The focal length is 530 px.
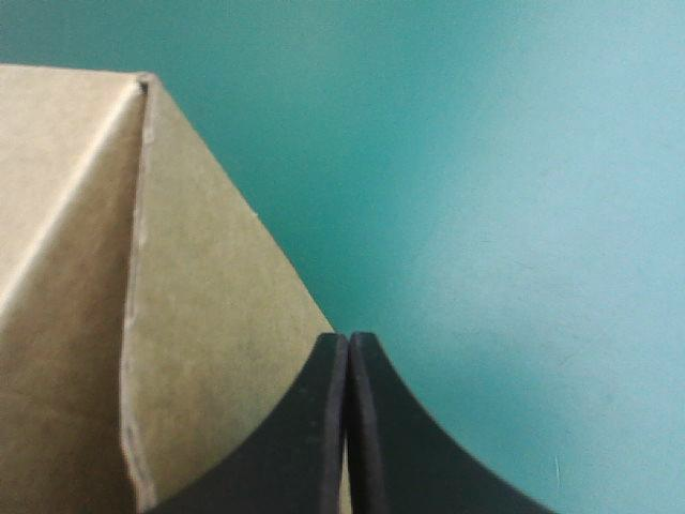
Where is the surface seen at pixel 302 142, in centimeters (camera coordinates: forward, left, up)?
(28.8, 2.1, 4.9)

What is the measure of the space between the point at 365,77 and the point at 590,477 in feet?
0.707

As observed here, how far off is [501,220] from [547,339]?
0.058 m

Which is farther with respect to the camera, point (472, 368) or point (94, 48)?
point (94, 48)

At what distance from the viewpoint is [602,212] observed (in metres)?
0.239

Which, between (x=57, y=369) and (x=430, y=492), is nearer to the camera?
(x=430, y=492)

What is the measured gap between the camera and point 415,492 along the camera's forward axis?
6.4 cm

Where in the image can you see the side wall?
[204,354]

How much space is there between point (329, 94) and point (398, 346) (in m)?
0.139

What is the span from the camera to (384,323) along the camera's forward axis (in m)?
0.259

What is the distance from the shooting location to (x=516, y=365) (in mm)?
239

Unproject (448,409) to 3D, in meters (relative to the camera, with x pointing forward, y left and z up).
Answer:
(0.243, -0.049, -0.081)

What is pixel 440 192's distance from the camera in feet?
0.862

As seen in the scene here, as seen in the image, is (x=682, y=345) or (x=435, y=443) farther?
(x=682, y=345)

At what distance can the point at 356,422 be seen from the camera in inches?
3.66

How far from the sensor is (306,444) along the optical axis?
0.075m

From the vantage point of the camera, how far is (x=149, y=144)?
0.393 feet

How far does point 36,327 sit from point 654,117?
25.2 cm
